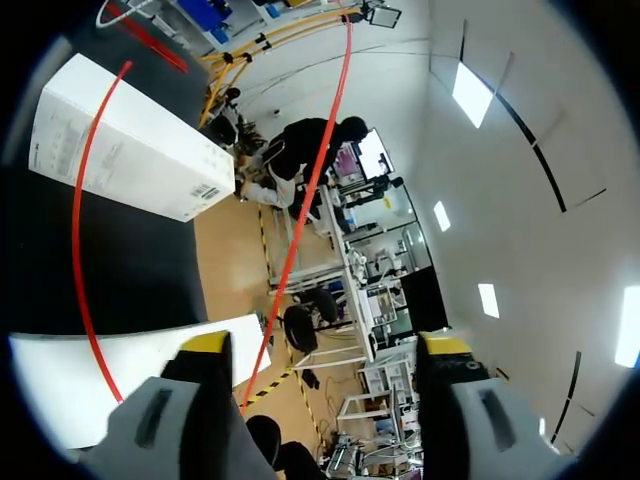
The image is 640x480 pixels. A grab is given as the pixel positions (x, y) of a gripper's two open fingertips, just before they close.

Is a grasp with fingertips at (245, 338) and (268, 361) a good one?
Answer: Yes

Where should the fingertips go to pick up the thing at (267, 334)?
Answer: [[249, 339], [267, 356]]

